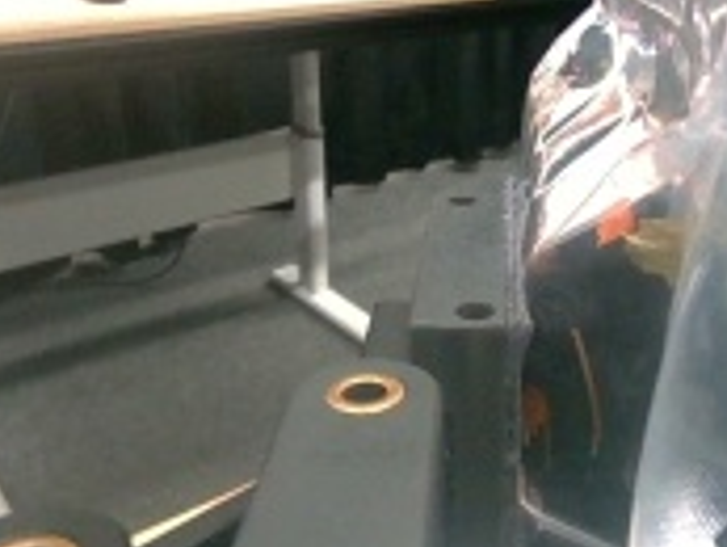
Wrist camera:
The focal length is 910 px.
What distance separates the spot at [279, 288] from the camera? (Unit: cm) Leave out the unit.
210
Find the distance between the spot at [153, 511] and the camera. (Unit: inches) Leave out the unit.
58
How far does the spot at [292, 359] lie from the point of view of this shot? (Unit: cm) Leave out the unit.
185
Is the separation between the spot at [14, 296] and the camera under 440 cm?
Yes.
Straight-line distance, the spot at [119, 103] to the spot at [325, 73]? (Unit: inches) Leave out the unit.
23
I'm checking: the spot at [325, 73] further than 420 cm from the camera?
No.
